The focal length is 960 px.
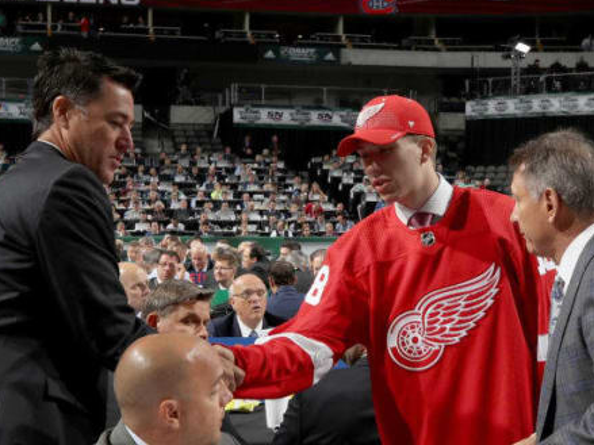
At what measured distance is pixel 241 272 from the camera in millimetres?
9876

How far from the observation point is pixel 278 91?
110 ft

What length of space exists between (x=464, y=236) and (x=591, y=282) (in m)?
0.59

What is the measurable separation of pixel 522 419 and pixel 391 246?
0.59 m

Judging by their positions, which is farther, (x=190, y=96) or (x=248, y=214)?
(x=190, y=96)

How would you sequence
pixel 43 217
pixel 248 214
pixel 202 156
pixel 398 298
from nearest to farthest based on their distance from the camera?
1. pixel 43 217
2. pixel 398 298
3. pixel 248 214
4. pixel 202 156

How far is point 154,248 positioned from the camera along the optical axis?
12.2 meters

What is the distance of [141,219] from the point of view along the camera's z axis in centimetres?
2200

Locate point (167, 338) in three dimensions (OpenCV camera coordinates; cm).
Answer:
(-28, 26, 211)

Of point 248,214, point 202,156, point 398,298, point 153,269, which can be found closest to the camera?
point 398,298

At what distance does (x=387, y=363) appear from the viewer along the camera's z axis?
2.63m

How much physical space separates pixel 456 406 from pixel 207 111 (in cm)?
2939

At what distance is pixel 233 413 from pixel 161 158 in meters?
23.2

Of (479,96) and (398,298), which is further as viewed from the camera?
(479,96)

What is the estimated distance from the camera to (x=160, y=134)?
3110 centimetres

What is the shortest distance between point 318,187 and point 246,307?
2066 centimetres

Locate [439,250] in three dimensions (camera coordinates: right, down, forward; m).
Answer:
(0.39, 0.08, 2.62)

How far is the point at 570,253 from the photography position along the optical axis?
221 centimetres

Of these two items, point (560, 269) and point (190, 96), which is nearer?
point (560, 269)

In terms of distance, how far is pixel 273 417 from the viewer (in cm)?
455

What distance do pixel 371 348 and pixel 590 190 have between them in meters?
0.81

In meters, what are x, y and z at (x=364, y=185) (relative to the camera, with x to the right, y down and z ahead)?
(1.82, -0.98, 25.79)

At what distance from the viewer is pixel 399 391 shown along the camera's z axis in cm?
259
